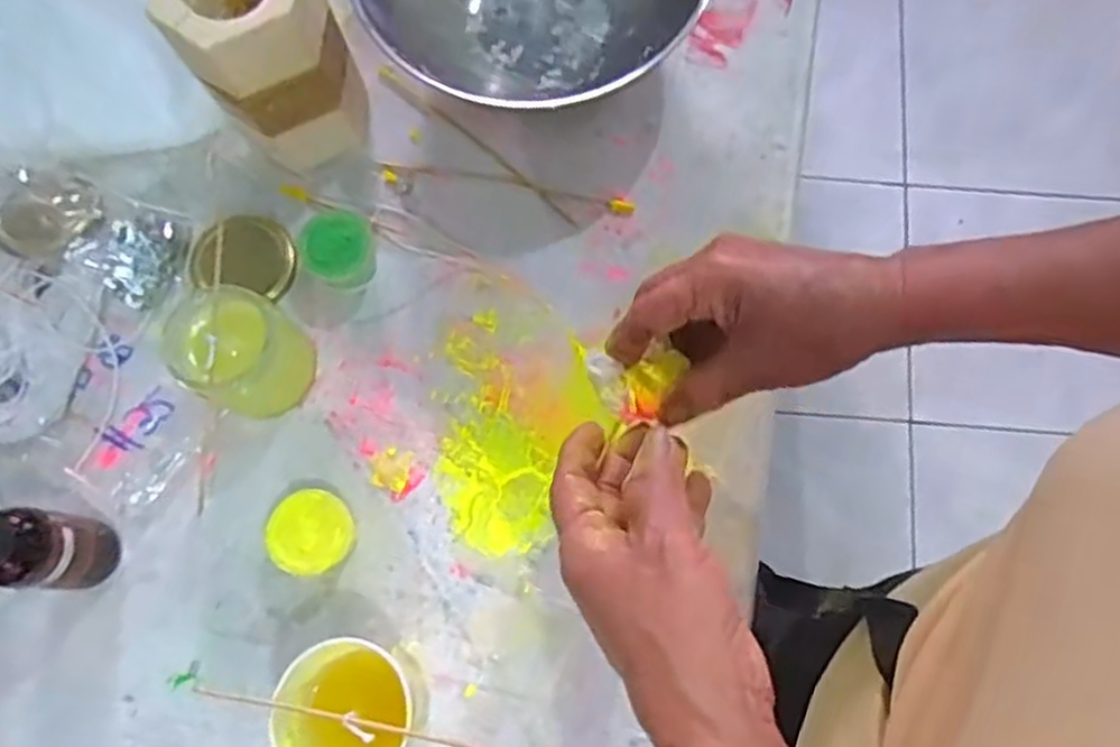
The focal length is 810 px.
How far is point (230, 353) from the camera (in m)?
0.48
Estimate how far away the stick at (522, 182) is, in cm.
58.0
